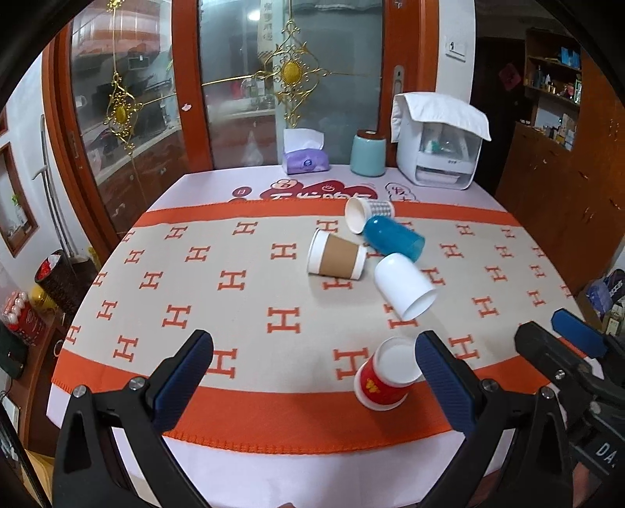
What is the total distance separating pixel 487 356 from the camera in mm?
271

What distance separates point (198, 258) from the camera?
1.398 ft

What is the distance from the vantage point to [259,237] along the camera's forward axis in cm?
47.1

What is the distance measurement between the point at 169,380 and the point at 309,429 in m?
0.216

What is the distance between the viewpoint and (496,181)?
1.800 meters

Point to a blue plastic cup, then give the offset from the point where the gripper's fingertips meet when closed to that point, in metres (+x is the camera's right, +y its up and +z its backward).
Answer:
(394,238), offset (0.140, 0.079, -0.259)

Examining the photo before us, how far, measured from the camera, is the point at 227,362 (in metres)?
0.284

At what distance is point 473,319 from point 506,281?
16.2 cm

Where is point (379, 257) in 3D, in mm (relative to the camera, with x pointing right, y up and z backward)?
(124, 14, -429)

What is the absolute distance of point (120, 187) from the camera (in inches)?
33.37

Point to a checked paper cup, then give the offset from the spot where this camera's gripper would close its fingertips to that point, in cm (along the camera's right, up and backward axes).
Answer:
(367, 213), offset (10.5, 13.2, -30.5)

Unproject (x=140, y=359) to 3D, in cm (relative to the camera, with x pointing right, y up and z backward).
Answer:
(-25.4, -13.9, -26.9)

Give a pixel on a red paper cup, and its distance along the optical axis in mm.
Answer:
(380, 376), 204 mm

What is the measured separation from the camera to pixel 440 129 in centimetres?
55.4

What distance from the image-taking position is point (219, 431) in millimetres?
214

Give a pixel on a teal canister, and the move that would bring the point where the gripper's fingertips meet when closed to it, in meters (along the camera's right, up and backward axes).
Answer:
[367, 154], offset (0.166, 0.364, -0.516)

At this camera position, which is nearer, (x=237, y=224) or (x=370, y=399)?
(x=370, y=399)

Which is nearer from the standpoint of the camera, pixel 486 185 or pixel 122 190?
pixel 122 190

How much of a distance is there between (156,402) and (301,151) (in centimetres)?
74.3

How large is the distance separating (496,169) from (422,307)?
97.03 inches

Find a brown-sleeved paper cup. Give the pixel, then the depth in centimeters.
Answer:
(337,260), 35.7 centimeters

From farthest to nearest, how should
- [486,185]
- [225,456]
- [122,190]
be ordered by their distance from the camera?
[486,185], [122,190], [225,456]

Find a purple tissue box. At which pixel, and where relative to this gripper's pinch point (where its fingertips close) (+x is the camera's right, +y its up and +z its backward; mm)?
(304,157), offset (-21, 361, -550)
